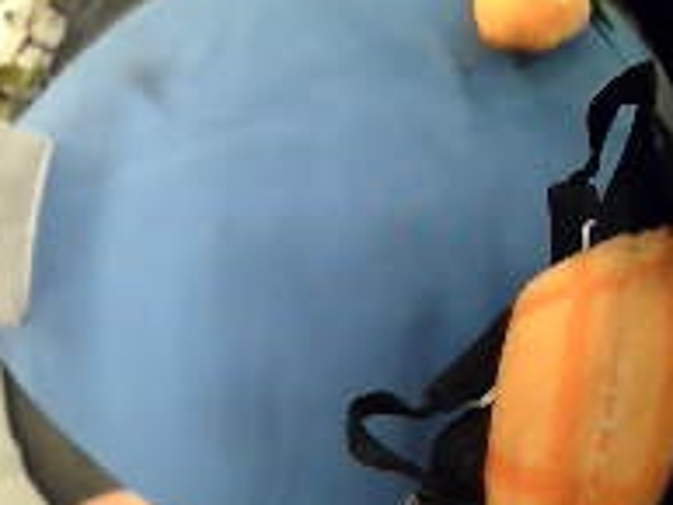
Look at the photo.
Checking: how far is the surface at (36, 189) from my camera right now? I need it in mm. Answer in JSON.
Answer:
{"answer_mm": 151}
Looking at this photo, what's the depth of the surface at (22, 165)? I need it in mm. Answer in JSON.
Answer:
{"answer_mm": 131}
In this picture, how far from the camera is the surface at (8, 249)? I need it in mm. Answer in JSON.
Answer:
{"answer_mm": 122}
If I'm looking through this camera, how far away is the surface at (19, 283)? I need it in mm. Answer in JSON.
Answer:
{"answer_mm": 133}
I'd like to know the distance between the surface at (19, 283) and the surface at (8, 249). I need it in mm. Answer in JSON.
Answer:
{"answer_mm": 40}
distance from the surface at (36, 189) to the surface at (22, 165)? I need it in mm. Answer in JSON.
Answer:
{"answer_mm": 32}
